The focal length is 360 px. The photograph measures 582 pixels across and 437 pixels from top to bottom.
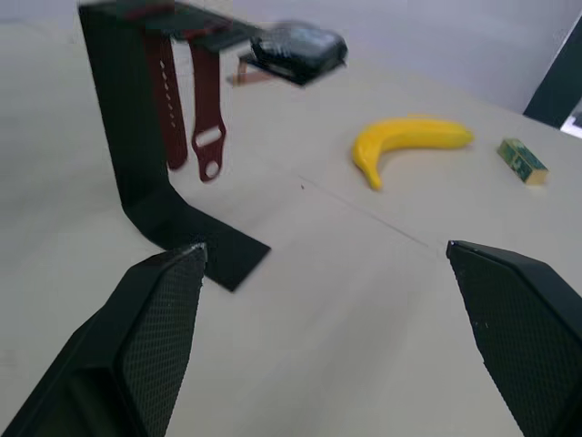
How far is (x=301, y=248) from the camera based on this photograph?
31.4 centimetres

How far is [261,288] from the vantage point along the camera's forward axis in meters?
0.28

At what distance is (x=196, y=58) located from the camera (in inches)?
6.96

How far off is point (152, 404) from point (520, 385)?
0.237ft

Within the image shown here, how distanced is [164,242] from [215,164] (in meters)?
0.10

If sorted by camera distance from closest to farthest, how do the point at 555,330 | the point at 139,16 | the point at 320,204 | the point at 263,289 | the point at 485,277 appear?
the point at 555,330
the point at 485,277
the point at 139,16
the point at 263,289
the point at 320,204

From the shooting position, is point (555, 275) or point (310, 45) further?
point (310, 45)

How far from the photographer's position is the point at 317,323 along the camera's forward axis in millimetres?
261

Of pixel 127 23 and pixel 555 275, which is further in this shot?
pixel 127 23

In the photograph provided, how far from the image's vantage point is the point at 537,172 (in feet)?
1.38

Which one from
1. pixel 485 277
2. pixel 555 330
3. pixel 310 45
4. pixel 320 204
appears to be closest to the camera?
pixel 555 330

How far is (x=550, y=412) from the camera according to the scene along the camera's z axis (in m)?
0.06

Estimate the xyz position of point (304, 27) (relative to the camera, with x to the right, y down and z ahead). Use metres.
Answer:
(0.006, -0.077, 0.147)

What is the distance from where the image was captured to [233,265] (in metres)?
0.29

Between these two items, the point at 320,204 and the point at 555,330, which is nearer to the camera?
the point at 555,330

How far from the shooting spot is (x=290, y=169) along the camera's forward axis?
39.7 centimetres

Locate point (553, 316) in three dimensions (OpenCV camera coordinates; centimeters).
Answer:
(4.6, 1.8, 6.3)

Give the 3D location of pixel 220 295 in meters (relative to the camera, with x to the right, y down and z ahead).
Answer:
(-0.052, 0.059, 0.268)

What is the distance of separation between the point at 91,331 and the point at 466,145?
516mm

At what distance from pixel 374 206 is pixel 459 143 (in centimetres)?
18.6

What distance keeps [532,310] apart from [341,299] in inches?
8.49

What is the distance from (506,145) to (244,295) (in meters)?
0.40

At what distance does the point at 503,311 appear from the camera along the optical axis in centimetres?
7.7
